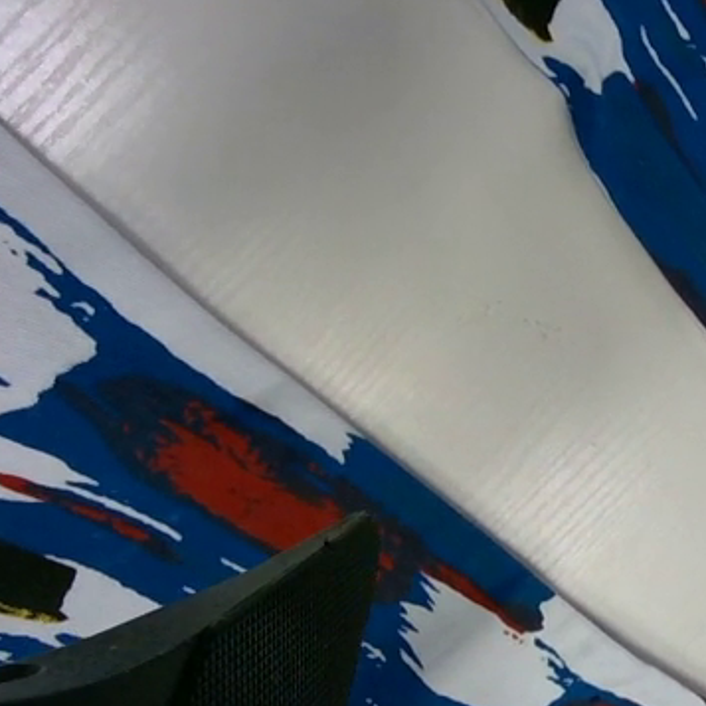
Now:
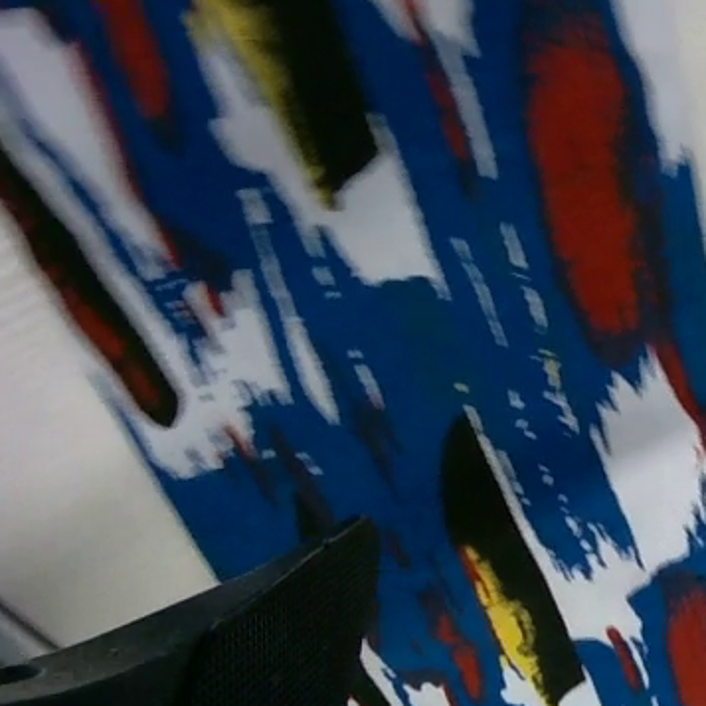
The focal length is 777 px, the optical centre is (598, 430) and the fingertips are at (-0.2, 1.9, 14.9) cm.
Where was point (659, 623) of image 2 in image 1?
out of view
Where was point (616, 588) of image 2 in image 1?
out of view
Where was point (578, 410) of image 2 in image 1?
[380, 643]
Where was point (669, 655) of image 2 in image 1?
out of view
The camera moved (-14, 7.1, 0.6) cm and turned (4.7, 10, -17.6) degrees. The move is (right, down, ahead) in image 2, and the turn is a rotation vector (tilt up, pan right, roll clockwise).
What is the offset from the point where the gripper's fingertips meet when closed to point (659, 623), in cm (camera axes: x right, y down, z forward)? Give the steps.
Match in image 1: out of view, so can't triangulate
Depth ~ 31.0 cm
Right of the camera = (x - centre x) * depth / focal length = (659 - 598) * 31.0 / 777 = 2.4 cm
Down from the camera = (y - centre y) * depth / focal length = (623 - 430) * 31.0 / 777 = 7.7 cm
From the fingertips = (right, down, depth) - fingertips = (2.4, 7.7, 31.0) - (-0.2, 1.9, 14.9) = (2.6, 5.8, 16.1) cm
If I closed now, would that point be between the fingertips? no
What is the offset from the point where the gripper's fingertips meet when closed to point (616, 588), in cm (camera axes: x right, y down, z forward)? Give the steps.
Match in image 1: out of view, so can't triangulate
Depth ~ 28.8 cm
Right of the camera = (x - centre x) * depth / focal length = (616 - 598) * 28.8 / 777 = 0.7 cm
Down from the camera = (y - centre y) * depth / focal length = (588 - 430) * 28.8 / 777 = 5.9 cm
From the fingertips = (right, down, depth) - fingertips = (0.7, 5.9, 28.8) - (-0.2, 1.9, 14.9) = (0.9, 4.0, 13.9) cm
If I closed now, would that point be between the fingertips? no
